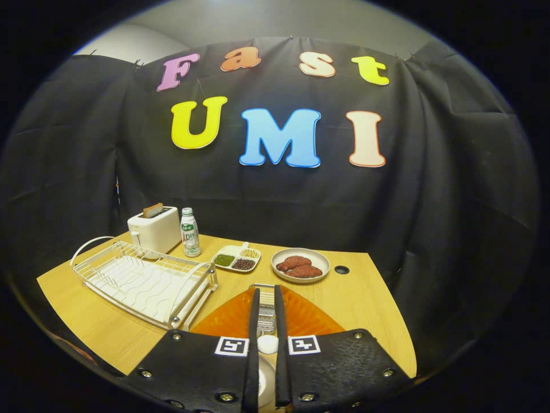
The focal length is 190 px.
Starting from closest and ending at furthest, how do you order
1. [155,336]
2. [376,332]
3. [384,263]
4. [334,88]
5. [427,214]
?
[155,336], [376,332], [427,214], [334,88], [384,263]

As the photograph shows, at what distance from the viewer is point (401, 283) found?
684 millimetres

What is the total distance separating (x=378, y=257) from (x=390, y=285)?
0.717 ft

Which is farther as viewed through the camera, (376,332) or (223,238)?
(223,238)

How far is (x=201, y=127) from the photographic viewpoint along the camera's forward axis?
750 millimetres

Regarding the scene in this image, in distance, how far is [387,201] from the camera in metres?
0.735

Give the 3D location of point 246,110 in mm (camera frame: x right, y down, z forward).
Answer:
(-122, -488, 728)

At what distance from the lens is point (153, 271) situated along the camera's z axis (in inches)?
17.87

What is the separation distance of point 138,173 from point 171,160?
0.235 m

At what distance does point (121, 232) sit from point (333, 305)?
120.8cm

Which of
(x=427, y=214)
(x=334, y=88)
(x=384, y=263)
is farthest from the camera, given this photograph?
(x=384, y=263)

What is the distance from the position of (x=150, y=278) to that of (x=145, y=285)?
0.037 m

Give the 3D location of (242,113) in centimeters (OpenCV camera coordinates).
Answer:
(-14.0, -47.3, 73.2)

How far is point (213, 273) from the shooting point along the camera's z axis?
1.482 feet

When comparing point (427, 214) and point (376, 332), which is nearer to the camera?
point (376, 332)

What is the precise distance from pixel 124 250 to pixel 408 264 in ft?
3.907

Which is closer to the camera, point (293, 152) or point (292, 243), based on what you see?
point (293, 152)

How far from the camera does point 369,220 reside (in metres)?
0.763

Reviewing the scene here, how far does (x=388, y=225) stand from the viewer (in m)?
0.748

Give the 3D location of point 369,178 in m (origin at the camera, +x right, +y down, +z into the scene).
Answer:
(0.407, -0.140, 0.728)

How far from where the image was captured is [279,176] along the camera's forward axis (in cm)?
77.6

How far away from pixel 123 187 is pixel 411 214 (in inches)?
59.67

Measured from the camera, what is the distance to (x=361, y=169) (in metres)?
0.727
